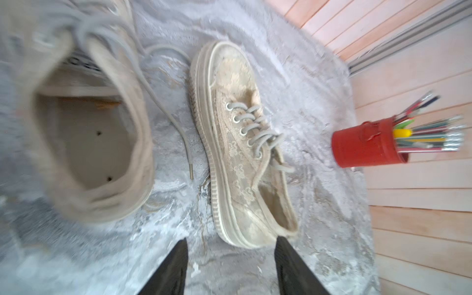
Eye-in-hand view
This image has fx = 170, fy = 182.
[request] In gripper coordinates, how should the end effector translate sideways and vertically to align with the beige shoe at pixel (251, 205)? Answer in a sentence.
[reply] It's 0.8 inches to the right and 1.6 inches down in the gripper's frame.
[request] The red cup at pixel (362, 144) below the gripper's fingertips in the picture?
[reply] No.
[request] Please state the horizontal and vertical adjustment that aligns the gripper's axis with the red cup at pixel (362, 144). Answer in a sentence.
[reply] It's 10.9 inches to the right and 2.3 inches down in the gripper's frame.
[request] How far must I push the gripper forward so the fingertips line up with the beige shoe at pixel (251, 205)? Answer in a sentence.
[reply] The along-axis distance from the fingertips to the beige shoe at pixel (251, 205) works out to 2.8 inches.
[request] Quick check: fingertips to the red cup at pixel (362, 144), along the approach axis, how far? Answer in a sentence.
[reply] Ignoring sideways offset, the red cup at pixel (362, 144) is ahead of the fingertips along the gripper's axis by 10.0 inches.
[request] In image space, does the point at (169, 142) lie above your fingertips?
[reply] Yes.
